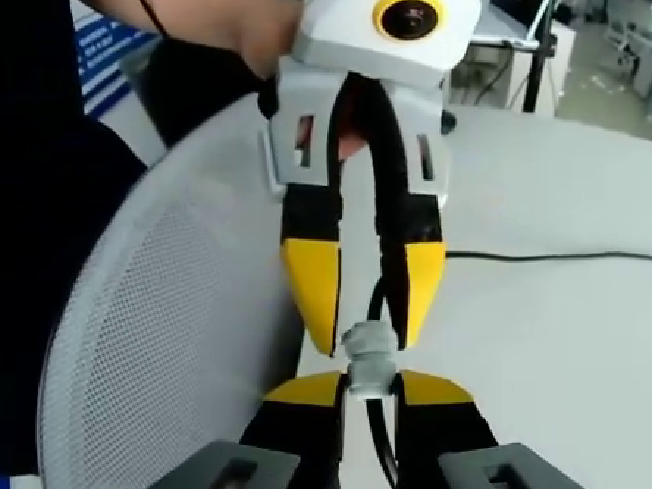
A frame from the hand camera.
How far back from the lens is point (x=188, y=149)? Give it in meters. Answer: Roughly 0.252 m from the viewpoint.
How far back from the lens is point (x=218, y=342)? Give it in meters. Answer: Roughly 0.260 m from the viewpoint.
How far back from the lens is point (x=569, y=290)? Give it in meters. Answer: Roughly 0.261 m from the viewpoint.
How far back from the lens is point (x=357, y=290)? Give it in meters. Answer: Roughly 0.308 m from the viewpoint.
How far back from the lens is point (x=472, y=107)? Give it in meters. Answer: Roughly 0.501 m from the viewpoint.
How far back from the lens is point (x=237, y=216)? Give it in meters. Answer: Roughly 0.297 m from the viewpoint.
